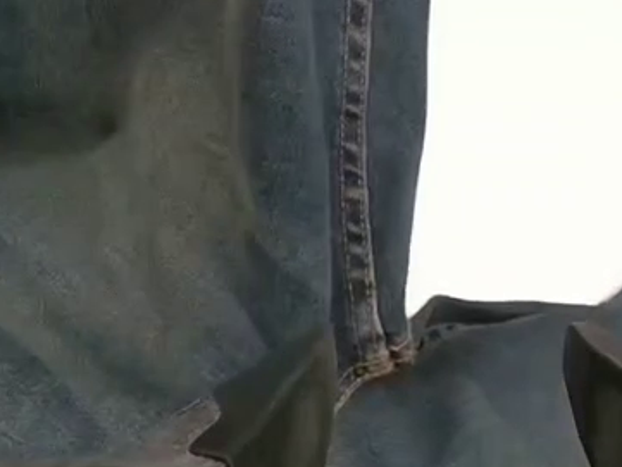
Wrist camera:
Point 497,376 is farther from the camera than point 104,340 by 3.5 cm.
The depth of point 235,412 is 7.2 cm.
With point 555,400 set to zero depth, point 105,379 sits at -4.2 cm.
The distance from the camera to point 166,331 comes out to 23.5 cm.
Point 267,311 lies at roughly 24.7 cm from the camera.
